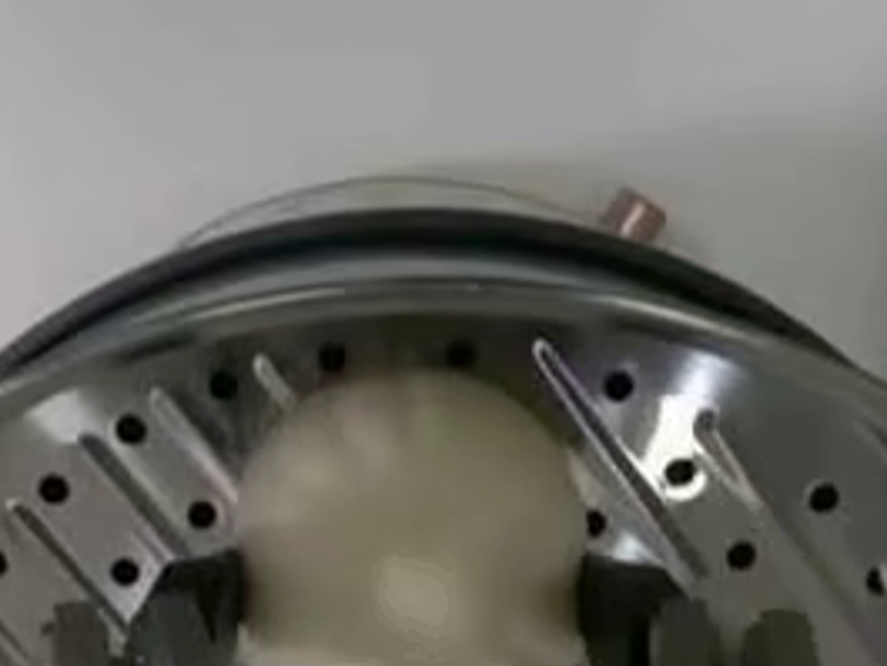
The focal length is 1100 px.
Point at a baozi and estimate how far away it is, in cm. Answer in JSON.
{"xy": [406, 520], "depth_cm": 22.6}
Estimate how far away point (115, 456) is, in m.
0.247
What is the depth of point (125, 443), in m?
0.246
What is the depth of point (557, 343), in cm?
23.9
